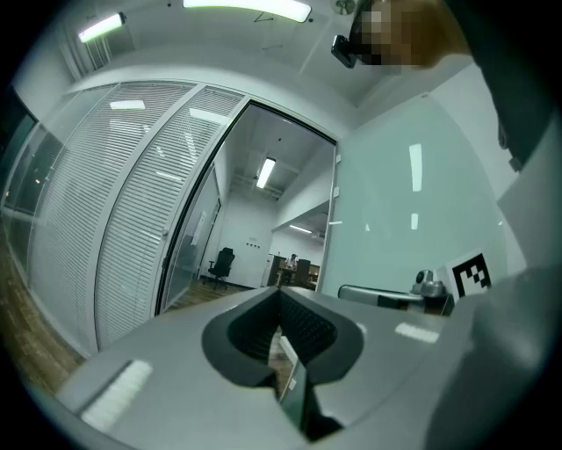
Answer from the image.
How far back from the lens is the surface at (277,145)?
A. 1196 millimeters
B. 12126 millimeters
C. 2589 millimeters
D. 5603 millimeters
C
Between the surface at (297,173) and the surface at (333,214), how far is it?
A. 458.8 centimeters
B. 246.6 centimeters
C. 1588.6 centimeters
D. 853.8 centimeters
B
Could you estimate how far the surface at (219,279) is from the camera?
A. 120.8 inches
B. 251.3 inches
A
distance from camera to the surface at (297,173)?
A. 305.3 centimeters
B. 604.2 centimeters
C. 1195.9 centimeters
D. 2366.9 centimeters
A
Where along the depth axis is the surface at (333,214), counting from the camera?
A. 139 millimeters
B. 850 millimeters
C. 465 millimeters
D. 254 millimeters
B
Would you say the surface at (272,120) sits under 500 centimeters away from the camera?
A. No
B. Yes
B
